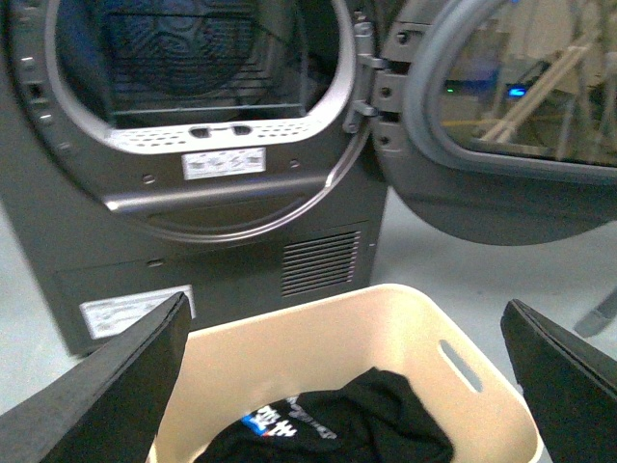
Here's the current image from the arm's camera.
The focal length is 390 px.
the beige hamper at (405, 333) camera range	507 millimetres
the black garment at (357, 428) camera range	471 millimetres
the spot at pixel (46, 107) camera range	451 millimetres
the spot at pixel (45, 43) camera range	425 millimetres
the spot at pixel (80, 306) camera range	587 millimetres
the spot at pixel (372, 446) camera range	456 millimetres
the spot at pixel (390, 339) range from camera	523 millimetres
